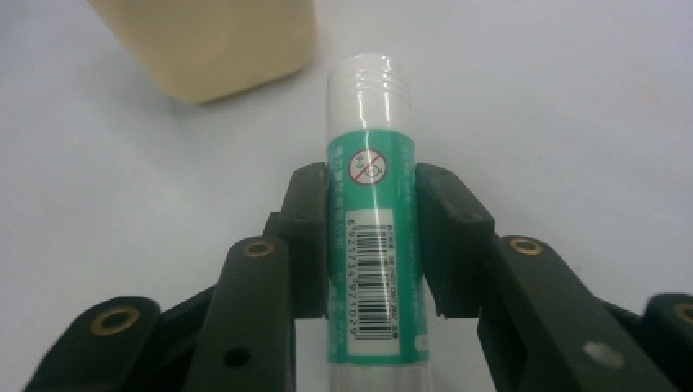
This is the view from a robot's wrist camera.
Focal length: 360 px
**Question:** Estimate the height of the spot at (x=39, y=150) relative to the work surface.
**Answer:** ~0.000 m

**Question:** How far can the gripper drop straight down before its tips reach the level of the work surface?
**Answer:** ~0.031 m

